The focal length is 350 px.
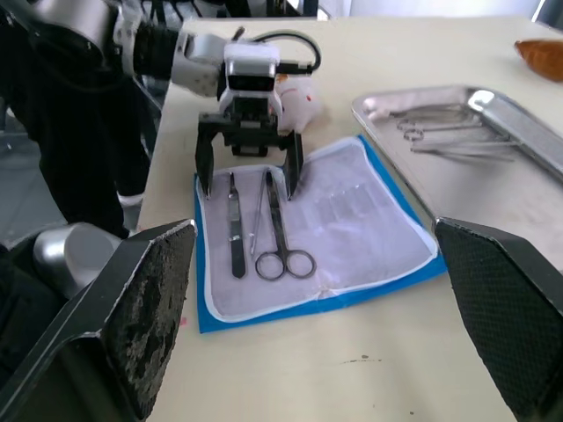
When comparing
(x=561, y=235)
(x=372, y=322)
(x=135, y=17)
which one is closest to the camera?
(x=372, y=322)

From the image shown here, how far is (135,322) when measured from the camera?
0.206ft

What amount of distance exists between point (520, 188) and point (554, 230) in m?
0.056

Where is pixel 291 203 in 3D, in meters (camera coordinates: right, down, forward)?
(0.010, -0.004, 0.312)

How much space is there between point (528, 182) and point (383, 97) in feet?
0.608

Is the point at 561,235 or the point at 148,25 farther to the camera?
the point at 148,25

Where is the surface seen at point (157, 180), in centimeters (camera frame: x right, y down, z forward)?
(-12.2, -2.7, 34.1)

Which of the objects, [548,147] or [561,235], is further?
[548,147]

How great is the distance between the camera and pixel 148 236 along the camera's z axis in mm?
76

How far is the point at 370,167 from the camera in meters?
0.328

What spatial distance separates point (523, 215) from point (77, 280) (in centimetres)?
44.1

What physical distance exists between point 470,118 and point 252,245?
340 mm

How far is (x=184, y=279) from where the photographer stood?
90 mm

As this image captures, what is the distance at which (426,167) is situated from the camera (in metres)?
0.354

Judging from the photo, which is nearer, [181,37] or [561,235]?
[561,235]

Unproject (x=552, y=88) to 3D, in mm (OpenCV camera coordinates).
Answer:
(408, -179, 511)

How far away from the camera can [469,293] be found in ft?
0.270

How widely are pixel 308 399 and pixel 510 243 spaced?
6.72 inches

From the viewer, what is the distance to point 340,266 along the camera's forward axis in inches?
10.36

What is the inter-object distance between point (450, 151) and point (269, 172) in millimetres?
204

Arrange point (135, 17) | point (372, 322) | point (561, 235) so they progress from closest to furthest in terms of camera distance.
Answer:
1. point (372, 322)
2. point (561, 235)
3. point (135, 17)

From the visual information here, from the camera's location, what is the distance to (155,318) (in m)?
0.070

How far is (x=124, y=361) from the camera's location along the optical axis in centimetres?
5.9
